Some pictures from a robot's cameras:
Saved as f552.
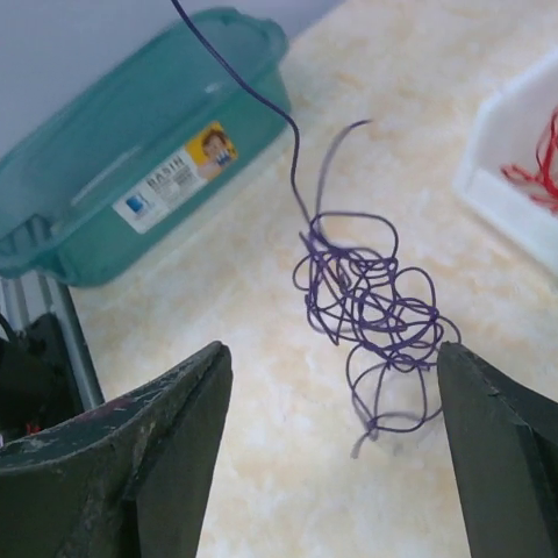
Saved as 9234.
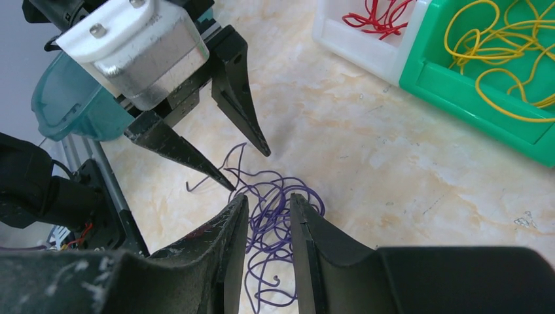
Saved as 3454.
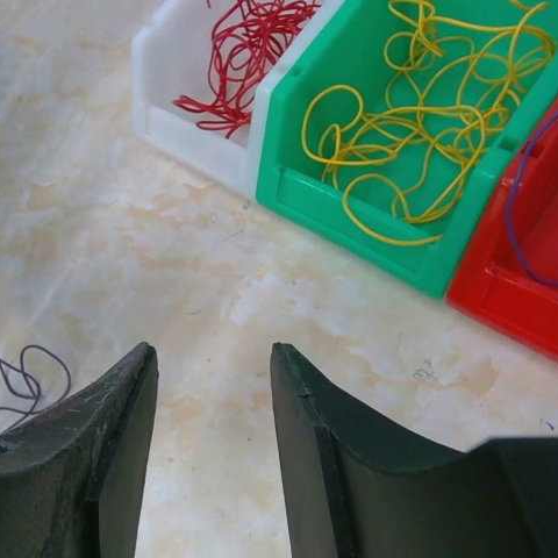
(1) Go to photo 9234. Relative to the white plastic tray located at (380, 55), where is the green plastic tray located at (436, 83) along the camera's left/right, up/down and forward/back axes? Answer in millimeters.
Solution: right: 31mm, down: 34mm and back: 35mm
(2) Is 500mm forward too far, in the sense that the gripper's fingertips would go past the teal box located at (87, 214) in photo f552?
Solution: yes
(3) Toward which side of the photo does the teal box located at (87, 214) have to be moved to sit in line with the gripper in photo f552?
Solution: right
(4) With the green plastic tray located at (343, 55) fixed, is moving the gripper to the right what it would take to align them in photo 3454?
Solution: yes
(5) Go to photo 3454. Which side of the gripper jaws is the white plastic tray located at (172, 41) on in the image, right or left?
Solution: left
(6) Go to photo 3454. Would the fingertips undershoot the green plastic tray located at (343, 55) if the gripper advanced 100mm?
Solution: yes
